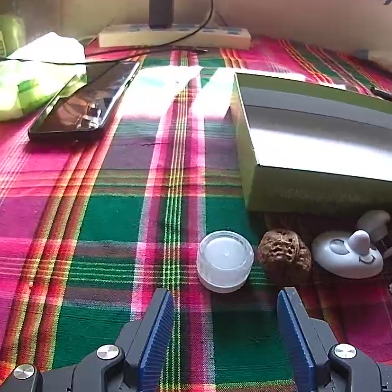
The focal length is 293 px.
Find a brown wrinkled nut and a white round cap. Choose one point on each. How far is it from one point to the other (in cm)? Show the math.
Brown wrinkled nut: at (283, 255), depth ≈ 13.6 cm
White round cap: at (225, 262), depth ≈ 13.6 cm
Difference across the image ≈ 2.8 cm
Depth difference = 13.6 - 13.6 = 0.0 cm
Distance = sqrt(difference across the image^2 + depth difference^2) = sqrt(2.8^2 + 0.0^2) = 2.8 cm
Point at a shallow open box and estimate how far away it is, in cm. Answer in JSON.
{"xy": [320, 188], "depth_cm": 16.5}
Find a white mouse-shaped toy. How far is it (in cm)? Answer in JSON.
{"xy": [346, 255], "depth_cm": 14.0}
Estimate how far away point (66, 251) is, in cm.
14.8
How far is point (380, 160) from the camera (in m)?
0.244
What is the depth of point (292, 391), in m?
0.114
